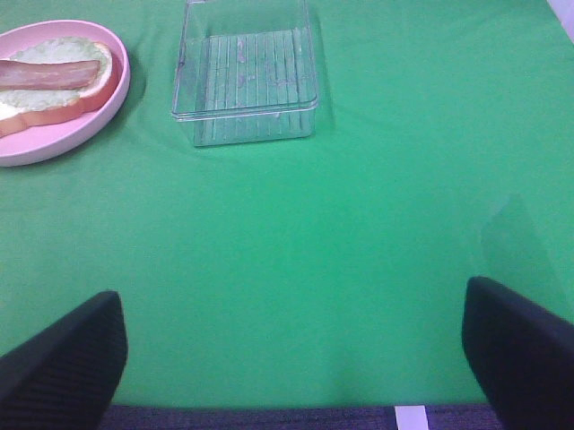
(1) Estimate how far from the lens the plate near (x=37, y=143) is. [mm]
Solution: 445
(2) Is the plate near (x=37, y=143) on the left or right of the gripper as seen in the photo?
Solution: left
